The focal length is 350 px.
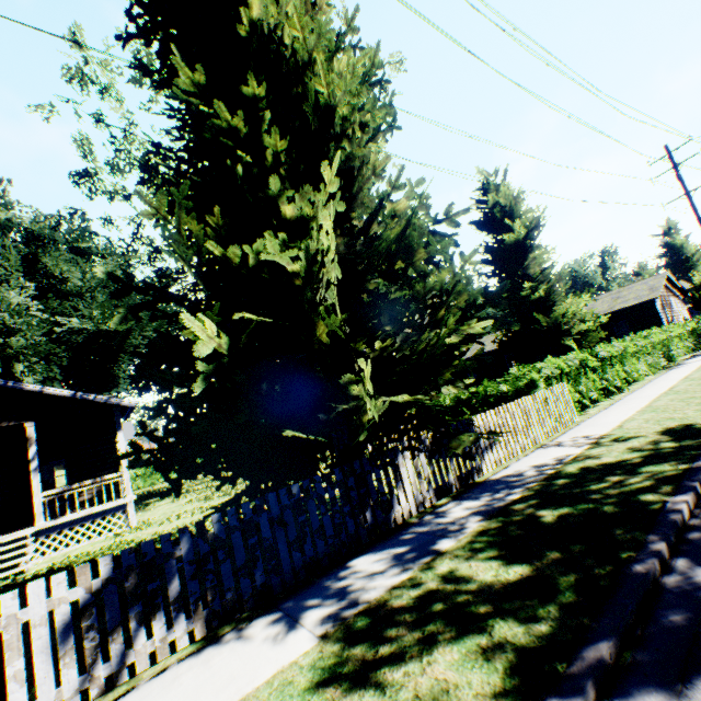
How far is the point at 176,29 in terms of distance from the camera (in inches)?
284

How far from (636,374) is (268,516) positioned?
18.1 meters

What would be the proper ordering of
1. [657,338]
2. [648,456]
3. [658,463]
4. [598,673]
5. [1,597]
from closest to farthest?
[598,673]
[1,597]
[658,463]
[648,456]
[657,338]

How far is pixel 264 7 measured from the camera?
6801mm

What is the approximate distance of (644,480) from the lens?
5090 mm

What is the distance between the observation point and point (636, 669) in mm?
2371

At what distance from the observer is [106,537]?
1230cm

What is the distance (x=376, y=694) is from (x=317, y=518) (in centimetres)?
275

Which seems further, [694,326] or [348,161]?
[694,326]

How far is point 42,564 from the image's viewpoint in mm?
10594

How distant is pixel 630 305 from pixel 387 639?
33053 mm

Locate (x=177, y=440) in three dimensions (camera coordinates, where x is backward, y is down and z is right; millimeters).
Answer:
(-5480, 1413, -2697)

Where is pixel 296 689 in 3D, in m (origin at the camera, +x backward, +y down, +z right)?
(-2.82, 2.73, -0.44)

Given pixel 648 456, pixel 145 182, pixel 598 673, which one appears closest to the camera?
pixel 598 673

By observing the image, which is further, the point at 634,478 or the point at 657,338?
the point at 657,338

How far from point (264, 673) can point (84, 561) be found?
9342 mm

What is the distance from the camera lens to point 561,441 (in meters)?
8.62

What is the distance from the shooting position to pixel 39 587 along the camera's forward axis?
3.43 meters

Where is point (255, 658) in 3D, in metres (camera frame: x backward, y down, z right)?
(-3.35, 2.95, -0.91)

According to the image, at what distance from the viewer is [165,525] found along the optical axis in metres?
11.7

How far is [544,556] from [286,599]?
3.07m

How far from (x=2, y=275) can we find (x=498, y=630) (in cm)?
3845
